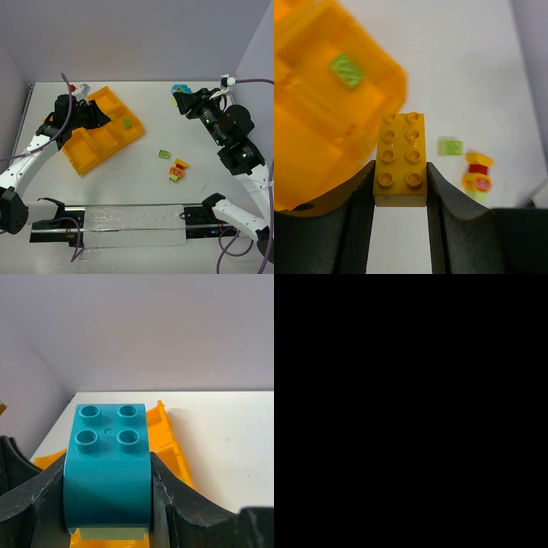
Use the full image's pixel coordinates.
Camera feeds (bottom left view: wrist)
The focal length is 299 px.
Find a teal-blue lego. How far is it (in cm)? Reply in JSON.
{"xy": [109, 461], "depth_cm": 11.0}
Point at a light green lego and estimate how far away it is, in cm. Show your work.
Pixel: (112, 532)
Opposite edges: (80, 534), (146, 534)
Apparent span = 146 - 80 = 66 px
True span ≈ 2.6 cm
Depth = focal length × true span / apparent span = 299 × 2.6 / 66 = 11.8 cm
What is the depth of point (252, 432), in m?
0.616
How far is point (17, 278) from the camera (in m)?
0.748
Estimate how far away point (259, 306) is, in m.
0.531
